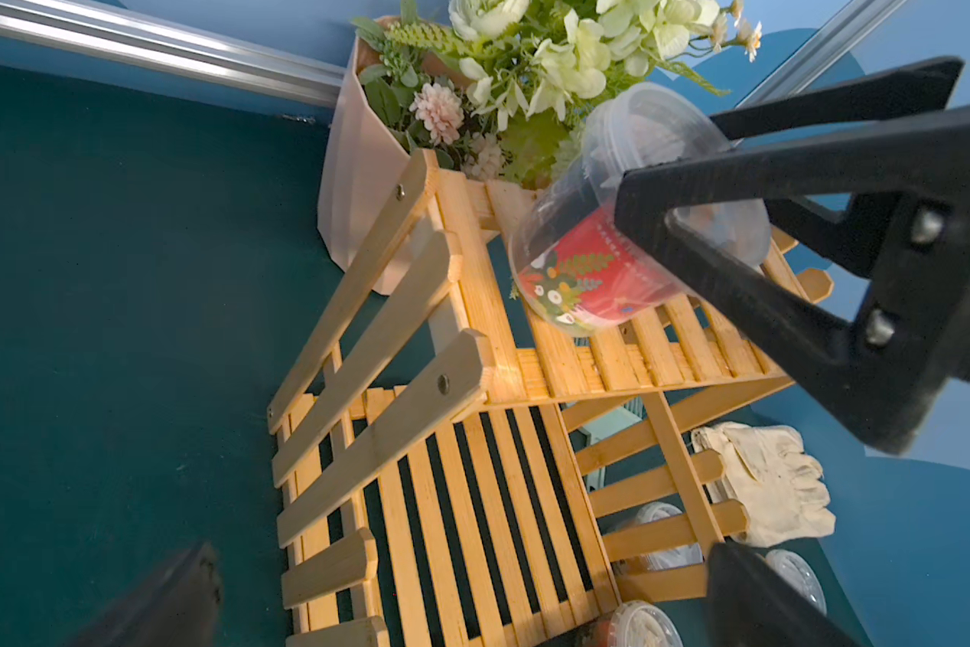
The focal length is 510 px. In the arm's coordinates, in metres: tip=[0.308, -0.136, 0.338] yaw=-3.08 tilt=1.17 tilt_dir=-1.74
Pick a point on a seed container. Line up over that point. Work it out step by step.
Seed container: pixel (577, 274)
Going straight down, the gripper lands at: (214, 643)
Offset right in the picture ≈ 0.048 m
Offset up in the picture ≈ 0.080 m
Picture right, in the arm's axes = (cos(yaw), sin(yaw)) = (cos(-3.08), sin(-3.08)) = (-0.998, -0.062)
Picture up, in the arm's axes = (-sin(yaw), cos(yaw)) = (0.062, -0.998)
Move = offset right × picture right + offset up × picture up = 0.048 × (-0.998, -0.062) + 0.080 × (0.062, -0.998) = (-0.043, -0.083) m
Goal = tip + move = (0.308, -0.136) + (-0.043, -0.083) = (0.265, -0.219) m
Distance to move = √((-0.043)² + (-0.083)²) = 0.093 m
Lined up before moving (within 0.02 m)? 0.093 ≥ 0.02, so no
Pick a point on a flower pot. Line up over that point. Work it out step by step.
Flower pot: pixel (364, 177)
Going straight down, the gripper lands at: (214, 643)
Offset right in the picture ≈ 0.016 m
Offset up in the picture ≈ 0.253 m
Picture right, in the arm's axes = (cos(yaw), sin(yaw)) = (cos(-3.08), sin(-3.08)) = (-0.998, -0.062)
Picture up, in the arm's axes = (-sin(yaw), cos(yaw)) = (0.062, -0.998)
Move = offset right × picture right + offset up × picture up = 0.016 × (-0.998, -0.062) + 0.253 × (0.062, -0.998) = (0.000, -0.253) m
Goal = tip + move = (0.308, -0.136) + (0.000, -0.253) = (0.308, -0.389) m
Distance to move = √(0.000² + (-0.253)²) = 0.253 m
Lined up before moving (within 0.02 m)? 0.253 ≥ 0.02, so no
